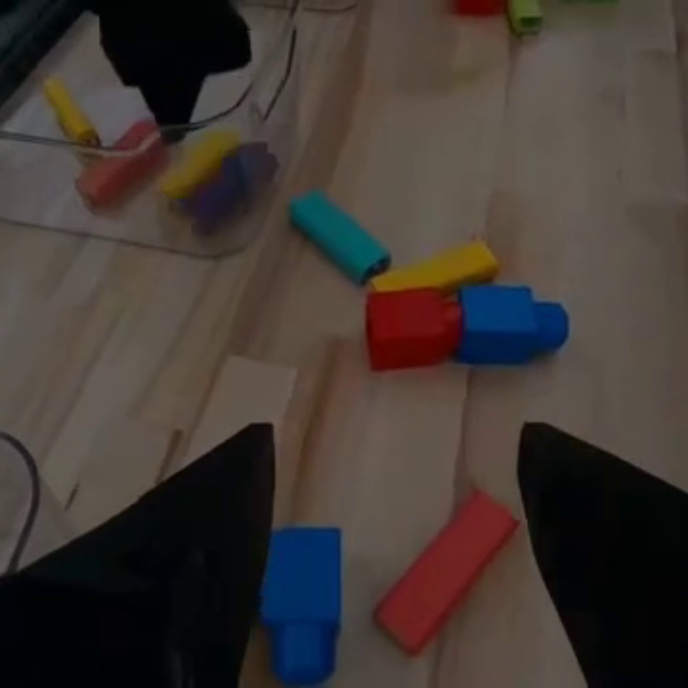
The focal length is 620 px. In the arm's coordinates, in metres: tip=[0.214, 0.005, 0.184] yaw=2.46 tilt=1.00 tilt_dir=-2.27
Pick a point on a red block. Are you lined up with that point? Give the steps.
Red block: pixel (444, 570)
Going straight down, the gripper lands at: (367, 668)
Error right in the picture ≈ 0.034 m
Error up in the picture ≈ 0.036 m
Picture right, in the arm's axes = (cos(yaw), sin(yaw)) = (cos(2.46), sin(2.46)) = (-0.777, 0.630)
Picture up, in the arm's axes = (-sin(yaw), cos(yaw)) = (-0.630, -0.777)
Move = error right × picture right + error up × picture up = 0.034 × (-0.777, 0.630) + 0.036 × (-0.630, -0.777) = (-0.049, -0.007) m
New position = tip + move = (0.214, 0.005) + (-0.049, -0.007) = (0.165, -0.002) m
Distance to move = √((-0.049)² + (-0.007)²) = 0.049 m
Lined up (within 0.02 m)? 0.049 ≥ 0.02, so no
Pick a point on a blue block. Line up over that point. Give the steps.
Blue block: pixel (301, 593)
Going straight down, the gripper lands at: (367, 668)
Error right in the picture ≈ -0.028 m
Error up in the picture ≈ 0.022 m
Picture right, in the arm's axes = (cos(yaw), sin(yaw)) = (cos(2.46), sin(2.46)) = (-0.777, 0.630)
Picture up, in the arm's axes = (-sin(yaw), cos(yaw)) = (-0.630, -0.777)
Move = error right × picture right + error up × picture up = -0.028 × (-0.777, 0.630) + 0.022 × (-0.630, -0.777) = (0.008, -0.035) m
New position = tip + move = (0.214, 0.005) + (0.008, -0.035) = (0.222, -0.030) m
Distance to move = √(0.008² + (-0.035)²) = 0.036 m
Already lined up (within 0.02 m)? 0.036 ≥ 0.02, so no
